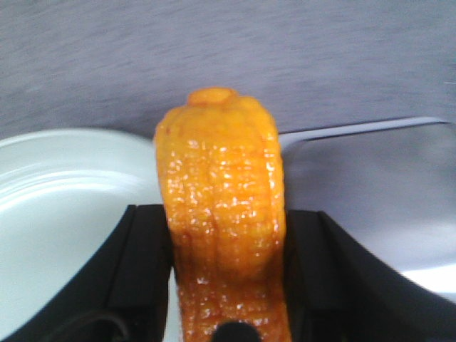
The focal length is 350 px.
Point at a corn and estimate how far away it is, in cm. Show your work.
Position in the image: (219, 162)
Endpoints: (168, 221), (284, 211)
Span in the image = √((284 − 168)² + (221 − 211)²) = 116 px
Real span ≈ 3.5 cm
Distance = focal length × real span / span in the image = 350 × 3.5 / 116 = 10.6 cm
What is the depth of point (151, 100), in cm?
22.5
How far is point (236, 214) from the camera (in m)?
0.10
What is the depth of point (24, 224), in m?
0.18
